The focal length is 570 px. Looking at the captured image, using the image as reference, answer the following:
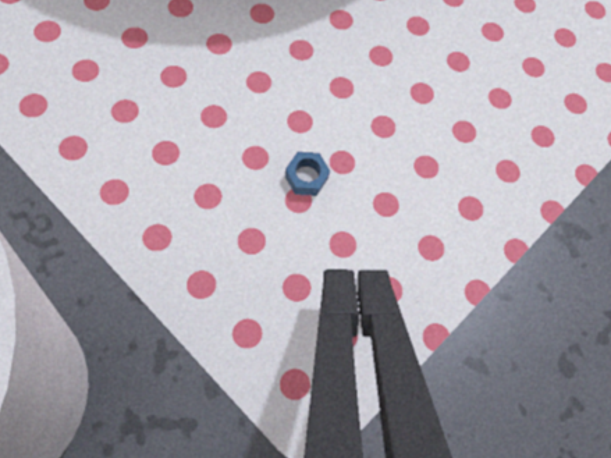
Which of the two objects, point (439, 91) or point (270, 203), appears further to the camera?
point (439, 91)

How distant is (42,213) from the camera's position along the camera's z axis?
0.181m

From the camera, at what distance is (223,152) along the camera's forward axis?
0.193 metres

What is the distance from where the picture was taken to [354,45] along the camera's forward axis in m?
0.211

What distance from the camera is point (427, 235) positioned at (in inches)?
7.44

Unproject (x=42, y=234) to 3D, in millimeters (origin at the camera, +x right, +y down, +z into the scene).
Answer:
(-81, 2, 179)

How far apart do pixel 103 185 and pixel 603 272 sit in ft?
0.550

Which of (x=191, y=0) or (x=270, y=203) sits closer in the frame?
(x=270, y=203)

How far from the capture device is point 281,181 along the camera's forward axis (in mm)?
191

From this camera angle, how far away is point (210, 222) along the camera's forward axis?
0.184 m

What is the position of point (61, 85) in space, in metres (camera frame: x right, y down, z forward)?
(-0.082, -0.048, 0.196)

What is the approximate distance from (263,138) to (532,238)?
9.7cm

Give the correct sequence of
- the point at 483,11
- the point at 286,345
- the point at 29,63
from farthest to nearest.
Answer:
1. the point at 483,11
2. the point at 29,63
3. the point at 286,345

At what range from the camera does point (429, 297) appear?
0.182 meters

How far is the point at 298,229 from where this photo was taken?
186 mm

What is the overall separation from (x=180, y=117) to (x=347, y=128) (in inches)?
2.25

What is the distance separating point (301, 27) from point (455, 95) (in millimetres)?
62
